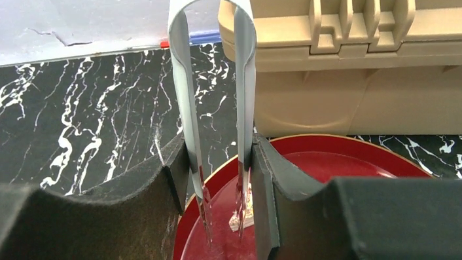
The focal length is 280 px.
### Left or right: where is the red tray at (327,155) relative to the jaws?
Right

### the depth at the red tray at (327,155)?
0.327 m

